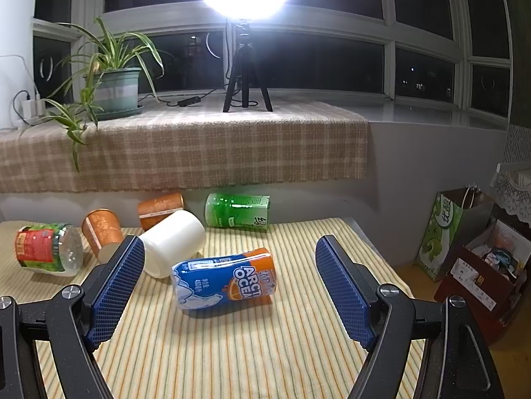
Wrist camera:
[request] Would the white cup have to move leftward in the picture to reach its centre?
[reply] no
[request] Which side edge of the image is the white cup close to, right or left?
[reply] left
